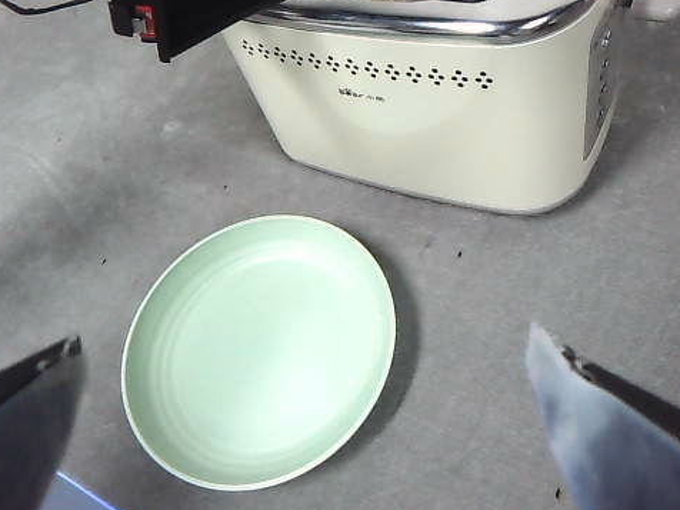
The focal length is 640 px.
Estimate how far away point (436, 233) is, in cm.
47.3
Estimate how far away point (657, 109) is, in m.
0.47
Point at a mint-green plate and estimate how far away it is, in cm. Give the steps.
Position in the image: (260, 345)
Opposite edges: (153, 458), (364, 248)
Apparent span = √((364 − 153)² + (458 − 248)²) = 298 px
Real span ≈ 19.7 cm
Distance from the camera = focal length × real span ÷ apparent span = 640 × 19.7 ÷ 298 = 42.3 cm
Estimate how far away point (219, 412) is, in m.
0.44
